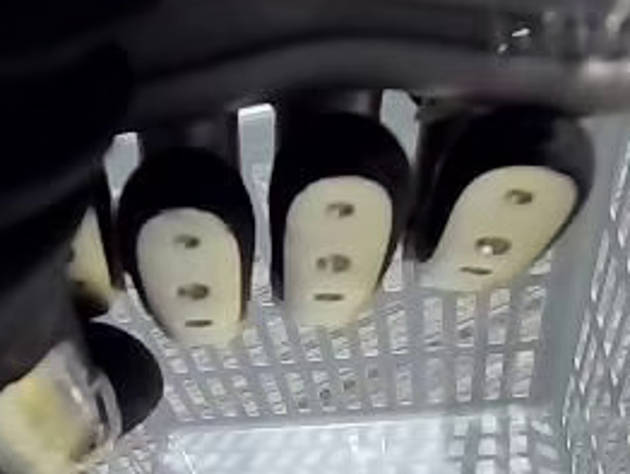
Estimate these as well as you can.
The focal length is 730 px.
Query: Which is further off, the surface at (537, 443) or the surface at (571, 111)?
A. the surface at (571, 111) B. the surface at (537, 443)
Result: B
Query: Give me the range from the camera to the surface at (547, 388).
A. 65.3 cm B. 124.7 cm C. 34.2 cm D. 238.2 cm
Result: C
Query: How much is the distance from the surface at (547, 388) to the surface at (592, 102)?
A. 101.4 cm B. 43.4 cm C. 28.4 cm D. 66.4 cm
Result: C
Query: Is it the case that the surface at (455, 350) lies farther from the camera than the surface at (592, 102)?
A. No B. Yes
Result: B
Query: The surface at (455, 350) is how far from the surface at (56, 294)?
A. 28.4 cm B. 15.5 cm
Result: A
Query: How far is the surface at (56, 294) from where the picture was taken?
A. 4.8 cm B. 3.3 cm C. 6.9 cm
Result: C
